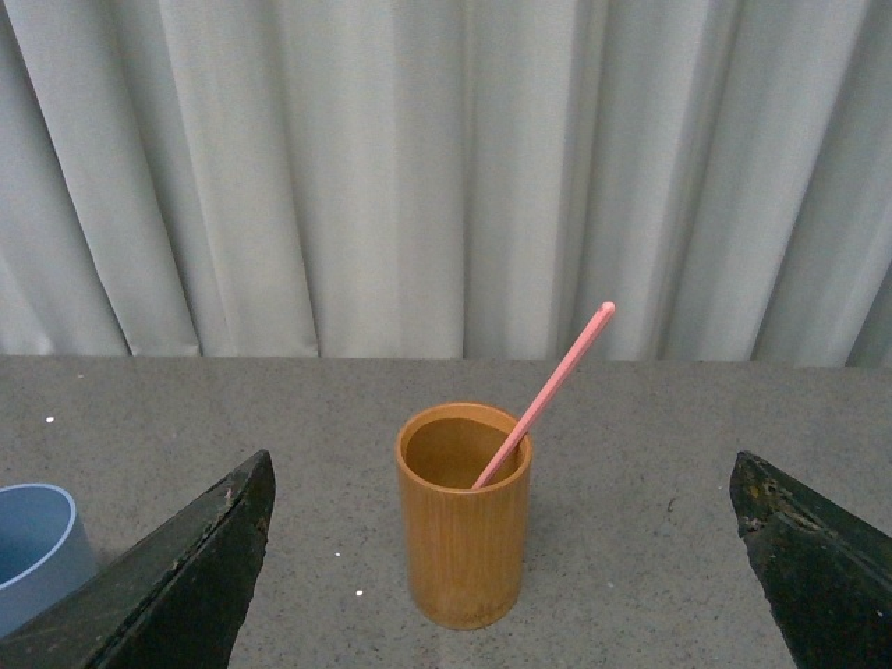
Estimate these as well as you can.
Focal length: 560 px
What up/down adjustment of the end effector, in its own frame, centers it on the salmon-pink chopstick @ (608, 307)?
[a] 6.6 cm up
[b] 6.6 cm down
[b]
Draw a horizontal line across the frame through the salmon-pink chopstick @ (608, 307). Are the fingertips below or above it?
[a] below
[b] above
[a]
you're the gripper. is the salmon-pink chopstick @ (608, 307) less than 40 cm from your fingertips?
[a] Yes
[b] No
[a]
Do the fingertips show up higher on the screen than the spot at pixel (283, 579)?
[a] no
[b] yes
[b]
